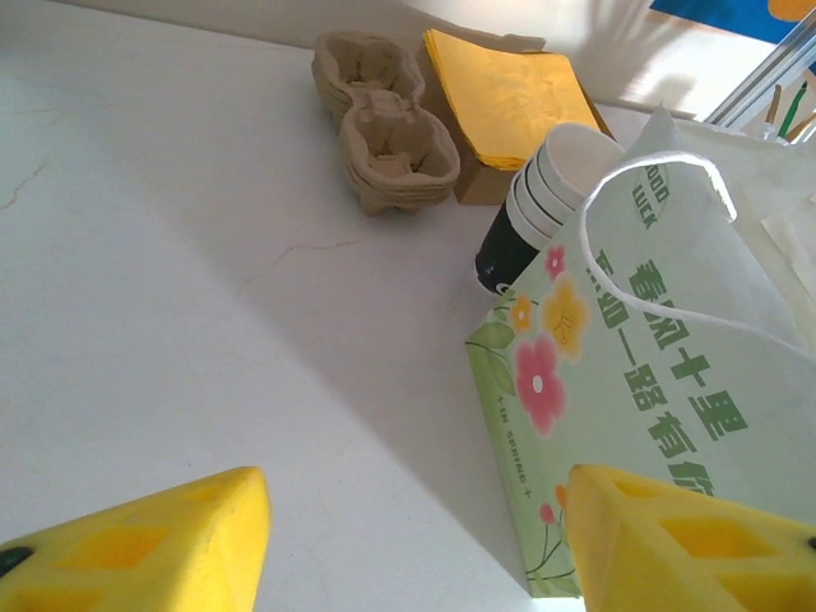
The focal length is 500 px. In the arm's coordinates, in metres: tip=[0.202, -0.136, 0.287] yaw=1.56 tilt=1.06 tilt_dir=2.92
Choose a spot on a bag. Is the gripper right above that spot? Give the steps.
Bag: at (644, 351)
Spot straight below the gripper: (268, 588)
Offset right in the image ≈ 0.152 m
Offset up in the image ≈ 0.096 m
Image right, in the arm's axes = (cos(yaw), sin(yaw)) = (cos(1.56), sin(1.56)) = (0.011, 1.000)
Image up, in the arm's axes = (-sin(yaw), cos(yaw)) = (-1.000, 0.011)
Move = offset right × image right + offset up × image up = 0.152 × (0.011, 1.000) + 0.096 × (-1.000, 0.011) = (-0.094, 0.153) m
New position = tip + move = (0.202, -0.136) + (-0.094, 0.153) = (0.108, 0.017) m
Distance to move = √((-0.094)² + 0.153²) = 0.180 m
Lined up (within 0.02 m)? 0.180 ≥ 0.02, so no
